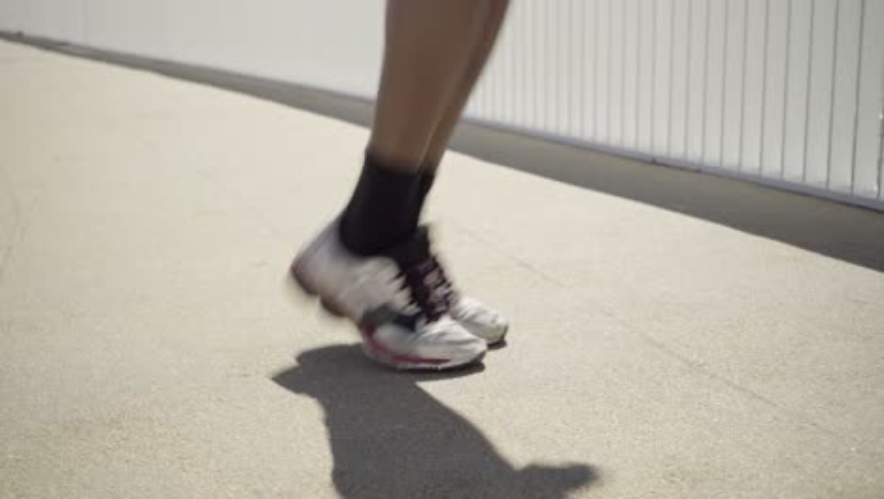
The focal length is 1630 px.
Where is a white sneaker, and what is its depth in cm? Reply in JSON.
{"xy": [388, 301], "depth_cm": 206.8}
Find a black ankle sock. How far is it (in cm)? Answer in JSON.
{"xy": [380, 208], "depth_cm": 203.0}
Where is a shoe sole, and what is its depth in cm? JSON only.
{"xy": [369, 333], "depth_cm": 207.3}
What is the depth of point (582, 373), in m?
2.017
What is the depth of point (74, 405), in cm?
194.8
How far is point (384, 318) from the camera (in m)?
2.069
